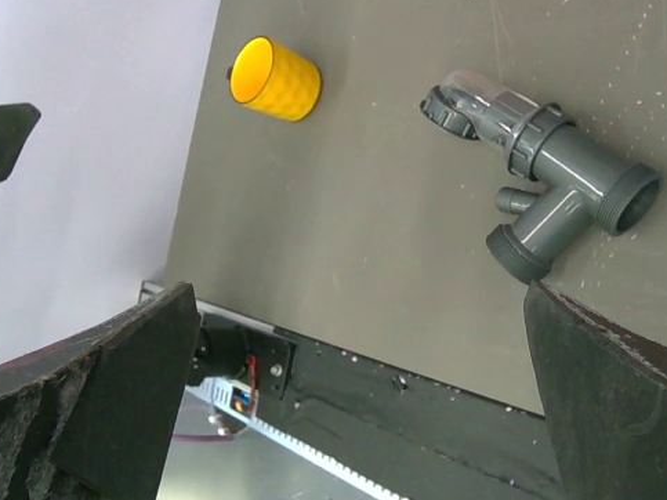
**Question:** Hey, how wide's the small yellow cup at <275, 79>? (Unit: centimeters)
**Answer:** 8.2 centimeters

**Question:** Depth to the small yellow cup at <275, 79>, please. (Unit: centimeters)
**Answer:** 65.2 centimeters

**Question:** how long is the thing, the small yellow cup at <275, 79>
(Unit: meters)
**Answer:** 0.119 meters

